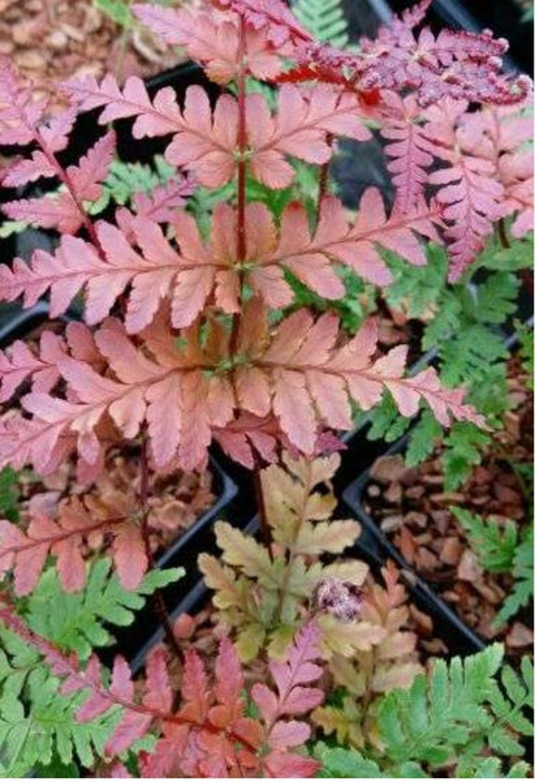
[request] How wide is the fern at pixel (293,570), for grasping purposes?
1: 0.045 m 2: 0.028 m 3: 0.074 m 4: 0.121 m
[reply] 1: 0.045 m
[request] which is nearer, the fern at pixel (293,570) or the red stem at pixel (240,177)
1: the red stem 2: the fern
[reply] 1: the red stem
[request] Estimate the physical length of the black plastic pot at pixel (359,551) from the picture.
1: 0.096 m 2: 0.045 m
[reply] 1: 0.096 m
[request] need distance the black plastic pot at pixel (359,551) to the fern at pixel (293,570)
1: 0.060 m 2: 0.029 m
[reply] 1: 0.060 m
